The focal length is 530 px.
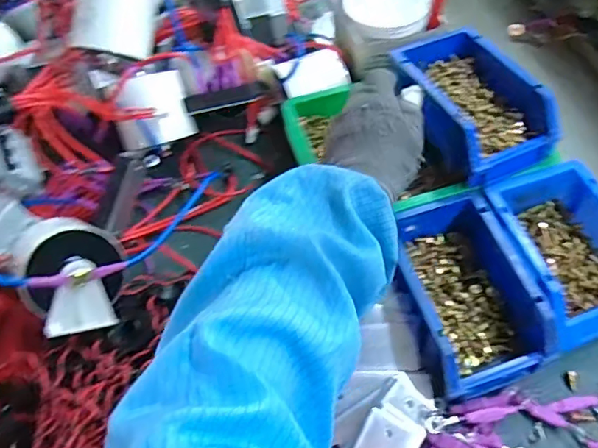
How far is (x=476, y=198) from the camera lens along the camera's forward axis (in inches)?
18.84

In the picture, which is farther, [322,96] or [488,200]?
[322,96]

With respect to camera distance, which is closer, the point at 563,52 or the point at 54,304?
the point at 54,304

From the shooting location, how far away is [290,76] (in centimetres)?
59.3

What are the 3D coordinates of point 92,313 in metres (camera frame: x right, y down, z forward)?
(-0.170, 0.073, 0.459)

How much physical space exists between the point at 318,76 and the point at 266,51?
7.9 centimetres

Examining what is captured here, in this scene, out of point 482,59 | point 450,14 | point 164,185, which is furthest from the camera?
point 450,14

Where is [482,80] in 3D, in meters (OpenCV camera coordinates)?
(0.197, -0.154, 0.546)

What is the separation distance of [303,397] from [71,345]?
250 millimetres

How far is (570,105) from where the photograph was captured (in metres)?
0.653

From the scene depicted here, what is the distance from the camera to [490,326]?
0.466 meters

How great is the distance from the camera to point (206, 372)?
26.3 centimetres

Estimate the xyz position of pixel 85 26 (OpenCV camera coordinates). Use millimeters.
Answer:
(-219, -205, 562)

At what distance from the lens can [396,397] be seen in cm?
43.0

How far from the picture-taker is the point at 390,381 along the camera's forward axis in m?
0.436

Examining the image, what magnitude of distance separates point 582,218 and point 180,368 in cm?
41.2

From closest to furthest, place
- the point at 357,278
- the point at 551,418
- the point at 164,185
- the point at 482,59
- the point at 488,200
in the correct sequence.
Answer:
the point at 357,278
the point at 551,418
the point at 488,200
the point at 482,59
the point at 164,185

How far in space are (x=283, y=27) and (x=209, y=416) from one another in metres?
0.603

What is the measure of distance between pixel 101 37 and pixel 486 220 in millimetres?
431

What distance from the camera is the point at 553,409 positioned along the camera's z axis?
0.428 m

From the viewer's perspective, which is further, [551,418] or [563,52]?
[563,52]

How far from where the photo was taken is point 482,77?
0.545 m
